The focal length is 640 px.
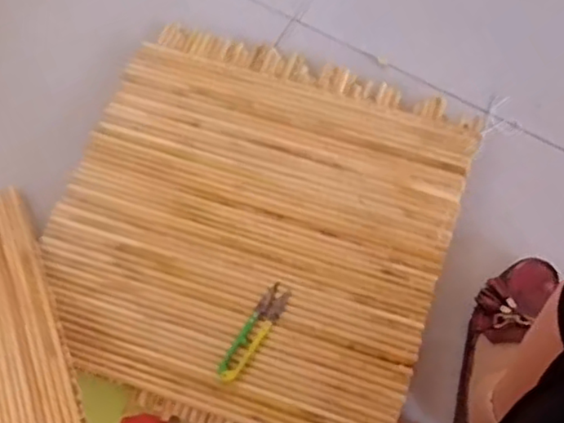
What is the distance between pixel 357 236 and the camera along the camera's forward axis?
0.74 metres

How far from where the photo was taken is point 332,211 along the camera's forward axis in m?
0.76

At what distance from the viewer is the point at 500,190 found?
31.67 inches

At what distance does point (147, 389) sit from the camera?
2.263 feet

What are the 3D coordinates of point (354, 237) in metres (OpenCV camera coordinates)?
(0.084, 0.030, 0.745)

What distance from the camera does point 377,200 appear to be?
755mm

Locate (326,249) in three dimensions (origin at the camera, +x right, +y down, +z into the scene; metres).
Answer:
(0.051, 0.044, 0.741)

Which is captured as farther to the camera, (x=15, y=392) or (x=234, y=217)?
(x=234, y=217)

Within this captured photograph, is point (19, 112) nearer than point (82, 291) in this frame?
No

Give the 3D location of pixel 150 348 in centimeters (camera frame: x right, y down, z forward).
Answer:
(-14.5, 15.1, 70.4)

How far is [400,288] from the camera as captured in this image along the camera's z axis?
0.72 meters

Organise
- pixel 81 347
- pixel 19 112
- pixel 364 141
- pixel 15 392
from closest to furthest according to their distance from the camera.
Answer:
pixel 15 392
pixel 81 347
pixel 364 141
pixel 19 112

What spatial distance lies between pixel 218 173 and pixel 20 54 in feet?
6.37

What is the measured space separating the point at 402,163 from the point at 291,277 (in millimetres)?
190

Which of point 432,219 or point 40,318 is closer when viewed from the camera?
point 40,318

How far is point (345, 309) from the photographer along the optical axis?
28.16 inches

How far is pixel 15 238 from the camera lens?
72.3 centimetres

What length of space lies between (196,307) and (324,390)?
0.17 m

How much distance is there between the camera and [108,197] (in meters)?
0.75

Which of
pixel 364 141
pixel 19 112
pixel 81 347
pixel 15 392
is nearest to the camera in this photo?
pixel 15 392

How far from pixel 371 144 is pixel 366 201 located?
0.07 metres

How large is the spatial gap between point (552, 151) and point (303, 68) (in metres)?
0.33

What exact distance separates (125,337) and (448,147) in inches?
17.17
